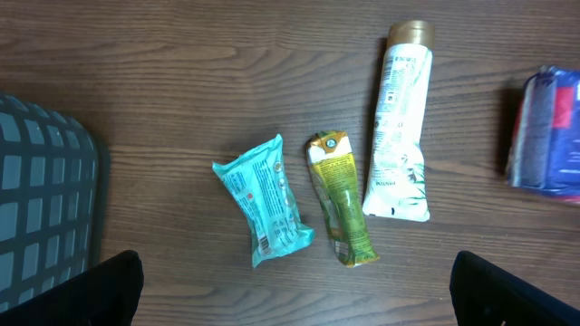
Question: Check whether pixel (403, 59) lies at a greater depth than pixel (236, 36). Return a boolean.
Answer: false

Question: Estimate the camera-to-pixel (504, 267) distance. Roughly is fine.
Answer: around 34 centimetres

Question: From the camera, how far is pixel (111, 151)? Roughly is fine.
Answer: around 35 centimetres

